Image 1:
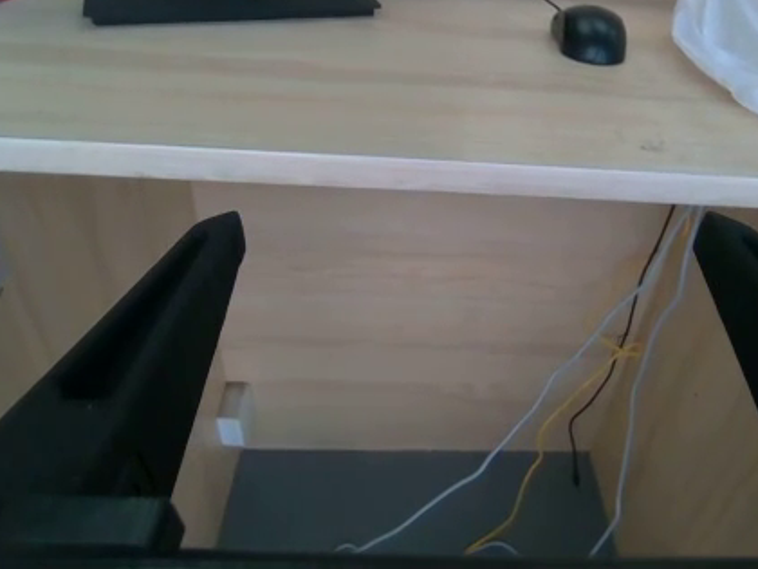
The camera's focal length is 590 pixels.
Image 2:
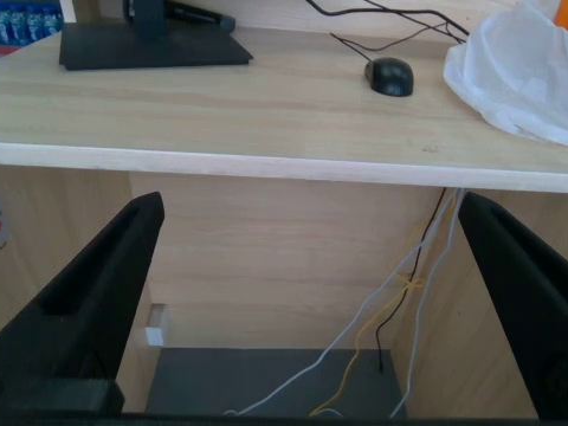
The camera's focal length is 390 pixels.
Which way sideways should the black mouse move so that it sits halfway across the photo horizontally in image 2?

Left

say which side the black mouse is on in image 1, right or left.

Right

